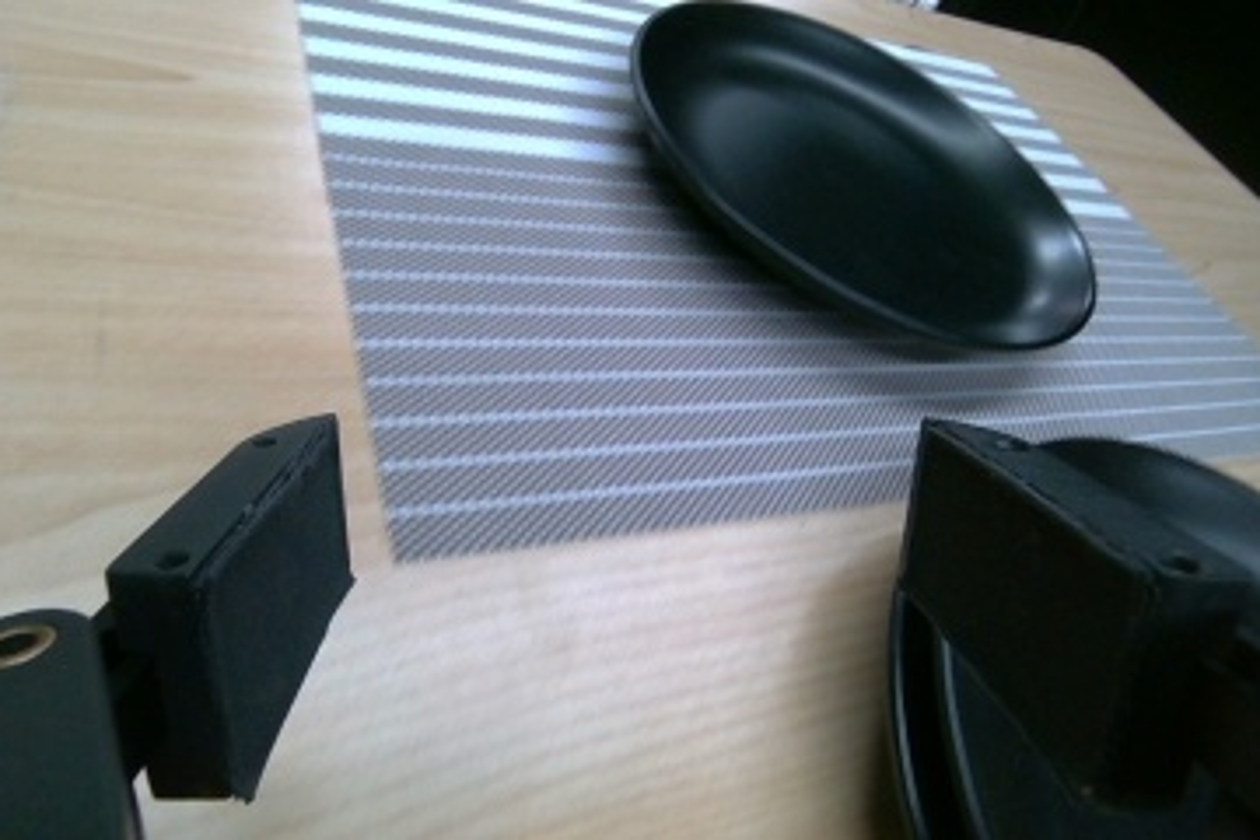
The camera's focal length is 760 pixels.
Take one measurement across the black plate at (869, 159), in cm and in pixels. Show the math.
True size ≈ 20.7 cm
Edge pixels: (632, 61), (1092, 291)
Size in the image = √((1092 - 632)² + (291 - 61)²) = 514 px
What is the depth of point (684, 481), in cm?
21.5
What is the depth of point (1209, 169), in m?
0.525
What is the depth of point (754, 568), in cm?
20.5
